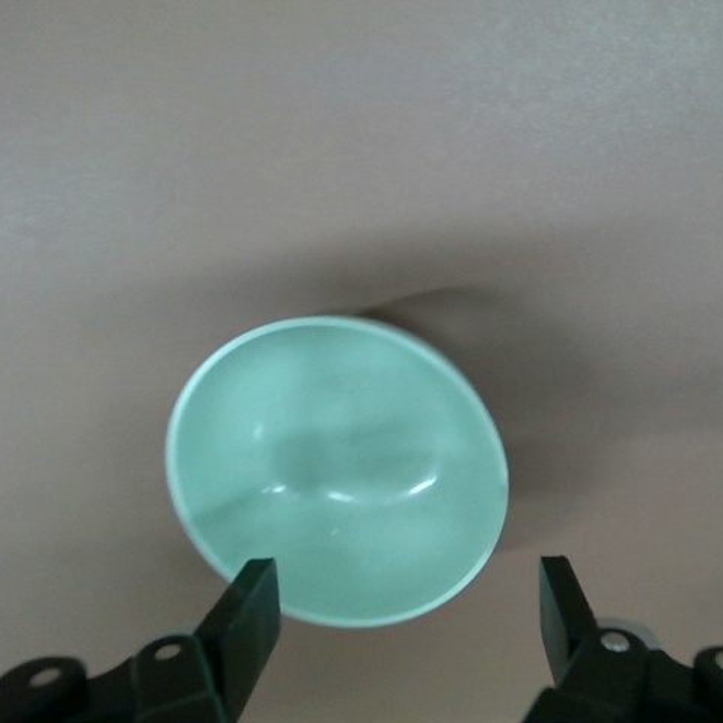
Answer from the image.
TCP to the green bowl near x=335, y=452 along tool axis	0.115m
the green bowl lateral offset from the gripper axis	0.042m to the left
